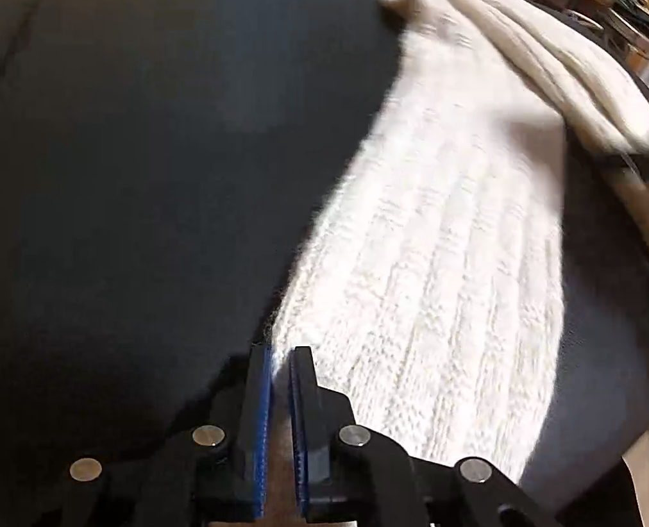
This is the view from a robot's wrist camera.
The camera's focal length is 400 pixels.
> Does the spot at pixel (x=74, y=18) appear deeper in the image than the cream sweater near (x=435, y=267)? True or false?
true
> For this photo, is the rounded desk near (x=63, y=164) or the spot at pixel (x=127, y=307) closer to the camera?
the spot at pixel (x=127, y=307)
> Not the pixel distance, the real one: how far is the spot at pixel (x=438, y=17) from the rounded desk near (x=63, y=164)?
0.304 meters
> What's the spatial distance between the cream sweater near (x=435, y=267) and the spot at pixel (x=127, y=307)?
0.127 meters
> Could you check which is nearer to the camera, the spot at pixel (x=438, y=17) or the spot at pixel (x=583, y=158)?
the spot at pixel (x=583, y=158)
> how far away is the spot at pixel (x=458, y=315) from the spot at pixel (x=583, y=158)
0.185 meters
